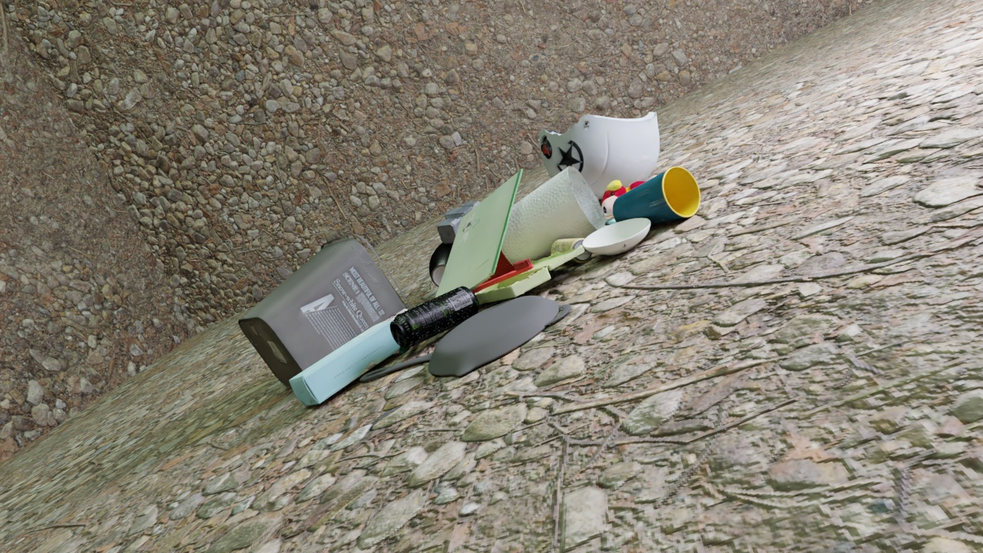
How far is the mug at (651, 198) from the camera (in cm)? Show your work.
Endpoints: (616, 221), (695, 179)
Physical span ≈ 13.6 cm
Apparent span = √((695 - 616)² + (221 - 179)²) = 89 px
Focal length ≈ 700 px
Depth = focal length · physical span / apparent span = 700 · 13.6 / 89 = 107.0 cm
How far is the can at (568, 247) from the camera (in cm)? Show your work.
Endpoints: (550, 253), (591, 253)
Physical span ≈ 6.4 cm
Apparent span = 591 - 550 = 41 px
Depth = focal length · physical span / apparent span = 700 · 6.4 / 41 = 109.3 cm
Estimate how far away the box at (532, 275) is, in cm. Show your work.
Endpoints: (477, 299), (584, 253)
Physical span ≈ 18.0 cm
Apparent span = √((584 - 477)² + (299 - 253)²) = 116 px
Depth = focal length · physical span / apparent span = 700 · 18.0 / 116 = 108.6 cm
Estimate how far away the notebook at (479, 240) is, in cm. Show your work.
Endpoints: (521, 170), (436, 295)
Physical span ≈ 25.7 cm
Apparent span = √((521 - 436)² + (295 - 170)²) = 151 px
Depth = focal length · physical span / apparent span = 700 · 25.7 / 151 = 119.1 cm
